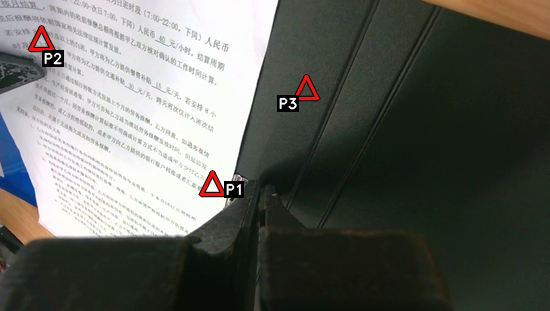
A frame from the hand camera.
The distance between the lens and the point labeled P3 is five inches.
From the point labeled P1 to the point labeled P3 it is three inches.
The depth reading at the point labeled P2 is seven inches.
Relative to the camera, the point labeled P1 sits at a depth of seven inches.
